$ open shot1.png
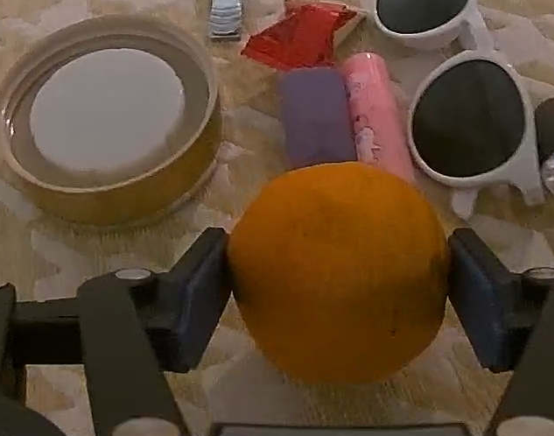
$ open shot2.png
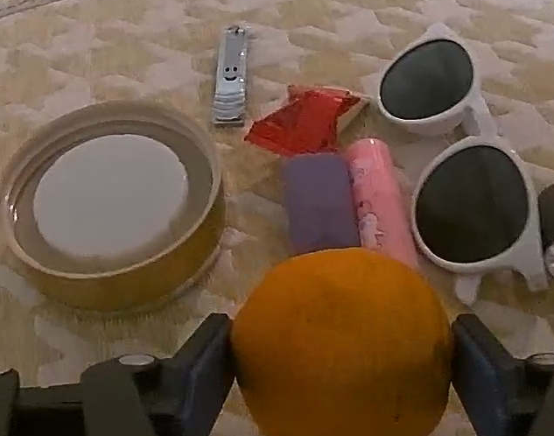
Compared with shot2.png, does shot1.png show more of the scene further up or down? down
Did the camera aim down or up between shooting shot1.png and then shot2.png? up
